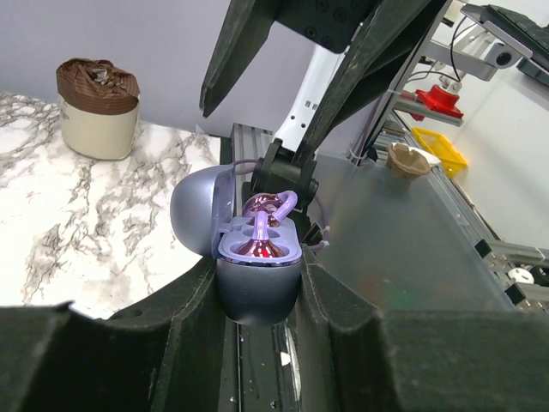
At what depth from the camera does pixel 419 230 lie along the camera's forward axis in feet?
2.254

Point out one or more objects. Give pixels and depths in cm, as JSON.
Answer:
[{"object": "purple earbuds", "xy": [262, 227], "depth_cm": 12.4}, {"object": "charging case", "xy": [258, 287], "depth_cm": 10.9}, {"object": "lid", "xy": [202, 220], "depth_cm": 12.1}]

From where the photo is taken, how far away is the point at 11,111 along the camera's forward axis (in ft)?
1.855

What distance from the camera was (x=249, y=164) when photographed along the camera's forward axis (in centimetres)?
66.7

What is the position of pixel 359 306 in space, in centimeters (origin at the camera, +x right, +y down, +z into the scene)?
(2.0, 2.3, 8.0)

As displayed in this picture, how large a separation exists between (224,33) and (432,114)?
135.2 cm

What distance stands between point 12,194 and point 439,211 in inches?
31.37

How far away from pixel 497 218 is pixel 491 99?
913 millimetres

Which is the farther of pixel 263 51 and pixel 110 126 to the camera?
pixel 263 51

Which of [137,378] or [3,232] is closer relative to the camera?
[137,378]

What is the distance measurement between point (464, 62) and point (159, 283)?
0.719 meters

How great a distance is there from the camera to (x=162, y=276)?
426mm

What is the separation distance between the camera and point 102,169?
53.1 cm

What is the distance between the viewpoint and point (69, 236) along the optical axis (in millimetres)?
425

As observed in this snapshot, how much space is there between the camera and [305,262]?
118 millimetres

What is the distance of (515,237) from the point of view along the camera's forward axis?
80.71 inches

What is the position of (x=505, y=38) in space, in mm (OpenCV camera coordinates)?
(337, -253, 490)

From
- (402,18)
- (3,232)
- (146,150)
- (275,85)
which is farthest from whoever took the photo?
(275,85)
